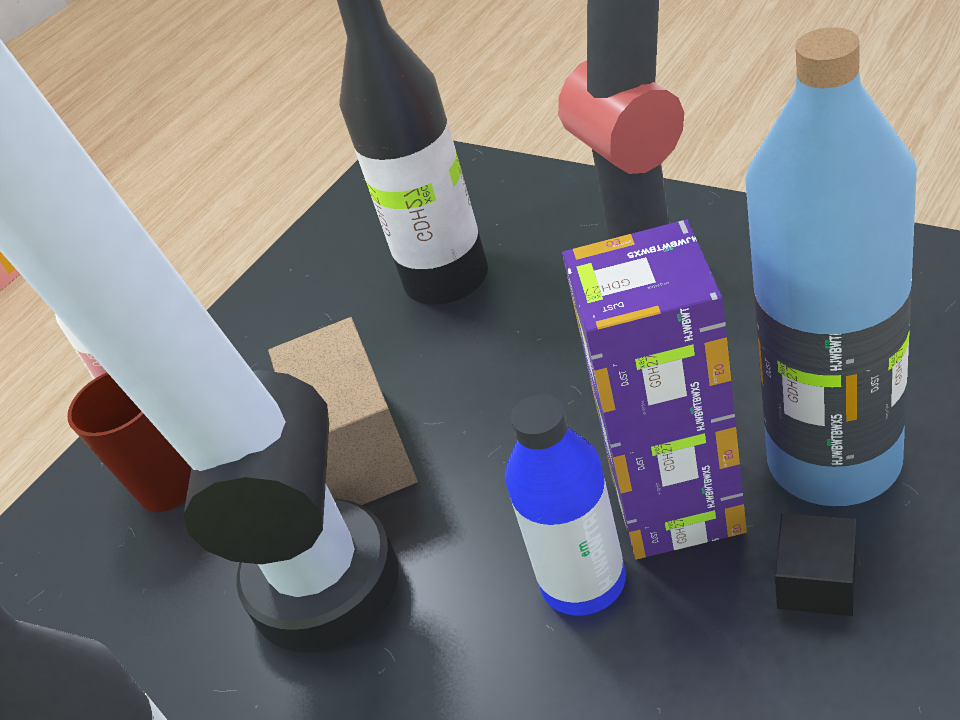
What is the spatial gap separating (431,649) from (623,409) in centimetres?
21.0

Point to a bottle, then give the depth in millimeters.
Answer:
[563,510], 658 millimeters

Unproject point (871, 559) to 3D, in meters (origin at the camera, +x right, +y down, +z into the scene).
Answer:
(0.242, 0.123, 0.714)

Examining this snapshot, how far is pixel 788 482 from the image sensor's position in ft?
2.480

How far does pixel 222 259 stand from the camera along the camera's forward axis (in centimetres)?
221.9

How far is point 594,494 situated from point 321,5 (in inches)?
98.27

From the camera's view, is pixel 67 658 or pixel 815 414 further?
pixel 815 414

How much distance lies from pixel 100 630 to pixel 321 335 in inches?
10.21

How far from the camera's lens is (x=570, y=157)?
2205 millimetres

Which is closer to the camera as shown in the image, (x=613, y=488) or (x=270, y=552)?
(x=270, y=552)

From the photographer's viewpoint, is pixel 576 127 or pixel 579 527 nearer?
pixel 579 527

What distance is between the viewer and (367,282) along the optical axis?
102.2 cm

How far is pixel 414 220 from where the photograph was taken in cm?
91.7

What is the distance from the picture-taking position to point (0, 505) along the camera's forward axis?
186.6cm

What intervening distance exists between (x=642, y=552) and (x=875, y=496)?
154 millimetres

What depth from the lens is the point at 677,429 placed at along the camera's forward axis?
67.2 centimetres

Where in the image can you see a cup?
[129,445]

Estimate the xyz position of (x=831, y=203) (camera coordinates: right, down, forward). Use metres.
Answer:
(0.178, -0.079, 0.586)

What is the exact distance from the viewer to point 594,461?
26.23 inches
